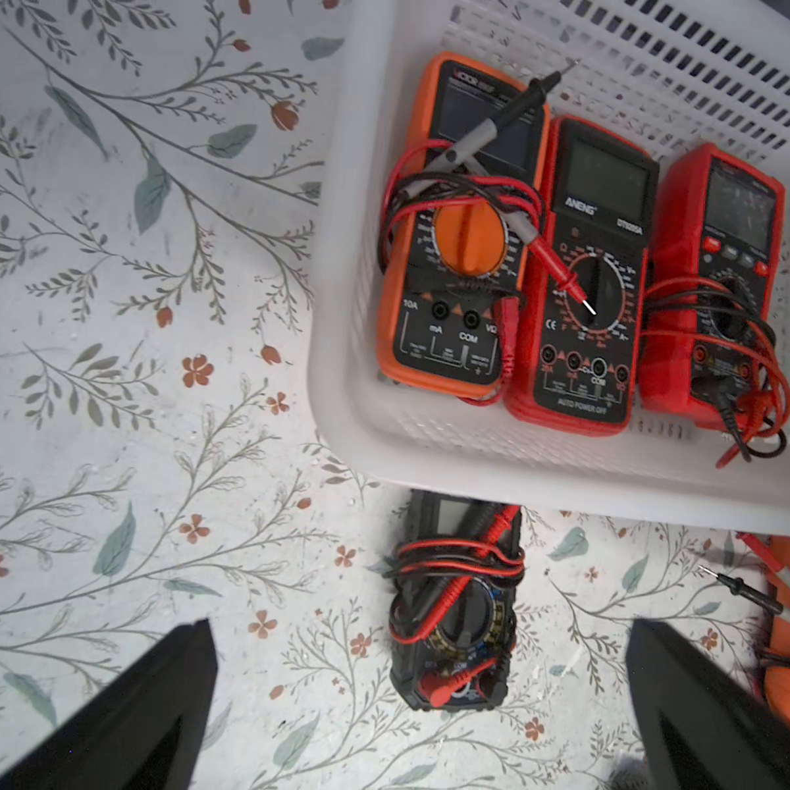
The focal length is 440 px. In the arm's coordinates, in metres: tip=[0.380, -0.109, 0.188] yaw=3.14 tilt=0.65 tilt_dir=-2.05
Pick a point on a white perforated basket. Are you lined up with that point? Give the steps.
White perforated basket: at (689, 72)
Spot straight below the gripper: (316, 519)
Error right in the image: about 0.211 m
Error up in the image: about 0.251 m
Image right, in the arm's axes = (cos(yaw), sin(yaw)) = (cos(3.14), sin(3.14)) = (-1.000, 0.002)
Image up, in the arm's axes = (-sin(yaw), cos(yaw)) = (-0.002, -1.000)
Move = error right * image right + error up * image up = 0.211 * (-1.000, 0.002) + 0.251 * (-0.002, -1.000) = (-0.212, -0.251) m
New position = tip + move = (0.380, -0.109) + (-0.212, -0.251) = (0.168, -0.360) m
Distance to move = sqrt((-0.212)^2 + (-0.251)^2) = 0.329 m
Lined up (within 0.02 m)? 0.329 >= 0.02, so no
